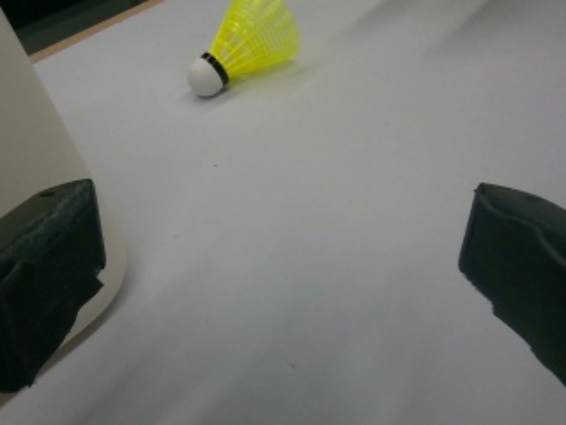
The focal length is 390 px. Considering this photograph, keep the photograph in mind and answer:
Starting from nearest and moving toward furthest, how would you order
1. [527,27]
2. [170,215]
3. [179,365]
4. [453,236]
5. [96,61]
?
1. [179,365]
2. [453,236]
3. [170,215]
4. [527,27]
5. [96,61]

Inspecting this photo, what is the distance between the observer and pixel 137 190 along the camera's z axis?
0.702 feet

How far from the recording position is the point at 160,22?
0.416 metres

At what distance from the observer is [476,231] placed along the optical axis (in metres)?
0.087

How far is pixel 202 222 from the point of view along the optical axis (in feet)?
0.628

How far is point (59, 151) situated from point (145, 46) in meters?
0.285

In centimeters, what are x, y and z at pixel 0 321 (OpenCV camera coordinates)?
(-4.6, 1.8, 5.9)

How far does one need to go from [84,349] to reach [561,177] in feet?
0.739

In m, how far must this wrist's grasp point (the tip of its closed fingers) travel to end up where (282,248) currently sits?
0.064

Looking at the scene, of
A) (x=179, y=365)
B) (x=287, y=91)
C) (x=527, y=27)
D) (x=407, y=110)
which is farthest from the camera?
(x=527, y=27)

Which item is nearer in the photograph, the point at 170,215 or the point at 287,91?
the point at 170,215

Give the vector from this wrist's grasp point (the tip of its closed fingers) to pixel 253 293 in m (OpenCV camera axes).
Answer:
(-0.014, 0.031, 0.047)

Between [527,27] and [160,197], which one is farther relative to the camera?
[527,27]

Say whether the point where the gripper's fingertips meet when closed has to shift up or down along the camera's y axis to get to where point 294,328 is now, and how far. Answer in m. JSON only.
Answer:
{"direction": "down", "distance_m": 0.042}

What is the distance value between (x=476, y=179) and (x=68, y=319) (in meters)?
0.185

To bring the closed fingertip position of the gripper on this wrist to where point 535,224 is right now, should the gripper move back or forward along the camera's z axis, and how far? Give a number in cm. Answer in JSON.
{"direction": "back", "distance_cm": 3.8}

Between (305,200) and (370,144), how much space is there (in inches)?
2.24

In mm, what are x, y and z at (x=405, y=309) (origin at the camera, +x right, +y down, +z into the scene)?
(46, 36, 149)

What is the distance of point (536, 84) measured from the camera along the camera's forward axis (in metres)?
0.246

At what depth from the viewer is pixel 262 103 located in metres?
0.267

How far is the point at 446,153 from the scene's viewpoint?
0.209m

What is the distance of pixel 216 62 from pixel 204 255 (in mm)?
155

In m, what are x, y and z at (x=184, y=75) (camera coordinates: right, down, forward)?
(-0.082, -0.114, 0.313)

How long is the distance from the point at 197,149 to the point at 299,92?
0.086 meters

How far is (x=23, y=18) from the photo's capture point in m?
1.479

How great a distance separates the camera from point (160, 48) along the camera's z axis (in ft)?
1.184

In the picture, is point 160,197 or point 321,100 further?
point 321,100
